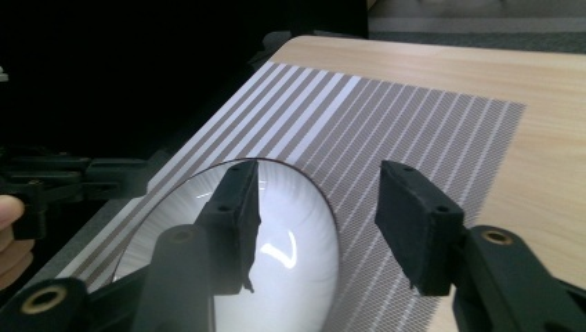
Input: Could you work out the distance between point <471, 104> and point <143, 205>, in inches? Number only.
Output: 13.3
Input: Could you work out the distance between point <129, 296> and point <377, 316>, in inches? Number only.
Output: 6.5
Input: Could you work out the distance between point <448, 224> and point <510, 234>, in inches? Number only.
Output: 0.5
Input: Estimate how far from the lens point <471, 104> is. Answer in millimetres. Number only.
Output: 259
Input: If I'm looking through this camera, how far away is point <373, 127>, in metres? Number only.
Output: 0.280
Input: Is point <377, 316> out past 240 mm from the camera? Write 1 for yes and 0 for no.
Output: 0
